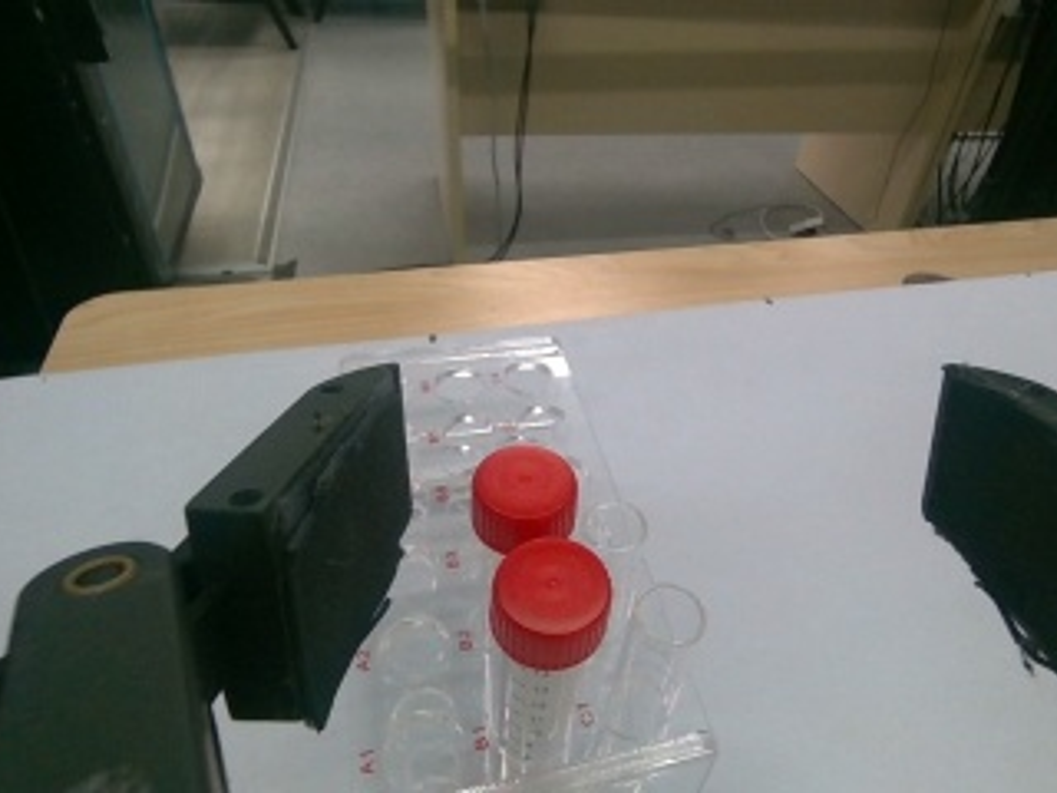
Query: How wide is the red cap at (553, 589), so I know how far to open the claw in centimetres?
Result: 1.9
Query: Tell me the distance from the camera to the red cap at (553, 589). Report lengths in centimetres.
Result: 12.2
